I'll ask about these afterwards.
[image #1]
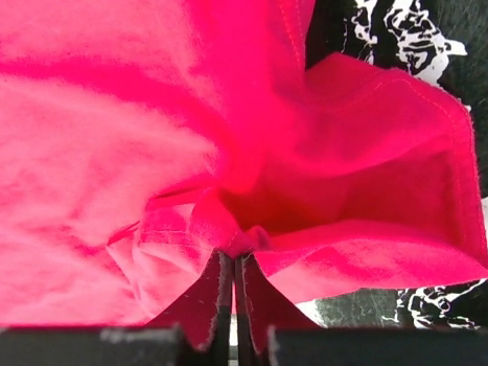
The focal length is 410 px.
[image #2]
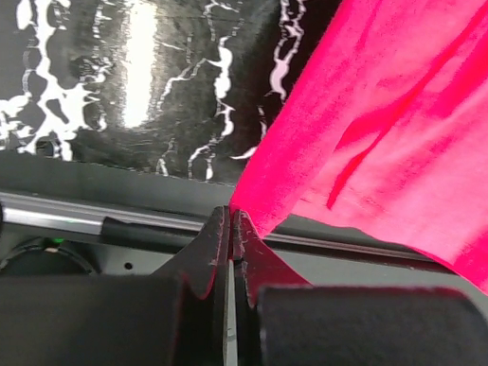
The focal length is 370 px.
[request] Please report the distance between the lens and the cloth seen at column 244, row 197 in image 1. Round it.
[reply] 20 cm
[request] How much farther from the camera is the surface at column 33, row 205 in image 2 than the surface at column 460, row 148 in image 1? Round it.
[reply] 7 cm
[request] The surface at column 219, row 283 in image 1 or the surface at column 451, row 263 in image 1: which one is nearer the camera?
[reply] the surface at column 219, row 283 in image 1
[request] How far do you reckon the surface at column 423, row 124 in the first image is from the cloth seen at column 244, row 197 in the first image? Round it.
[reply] 9 cm
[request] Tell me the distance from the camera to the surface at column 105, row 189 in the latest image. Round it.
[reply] 25 cm
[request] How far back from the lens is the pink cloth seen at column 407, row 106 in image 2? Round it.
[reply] 22 cm
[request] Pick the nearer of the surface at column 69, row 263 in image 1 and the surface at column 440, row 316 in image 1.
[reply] the surface at column 440, row 316 in image 1
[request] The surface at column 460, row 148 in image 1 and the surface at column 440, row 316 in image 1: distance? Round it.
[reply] 12 cm
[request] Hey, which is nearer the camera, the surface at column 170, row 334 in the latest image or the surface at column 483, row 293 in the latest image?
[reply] the surface at column 170, row 334 in the latest image
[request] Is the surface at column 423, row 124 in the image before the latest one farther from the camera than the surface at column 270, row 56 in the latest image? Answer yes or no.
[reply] no
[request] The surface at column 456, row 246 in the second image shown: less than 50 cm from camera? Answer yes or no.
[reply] yes
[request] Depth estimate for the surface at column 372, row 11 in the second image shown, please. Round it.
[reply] 18 cm
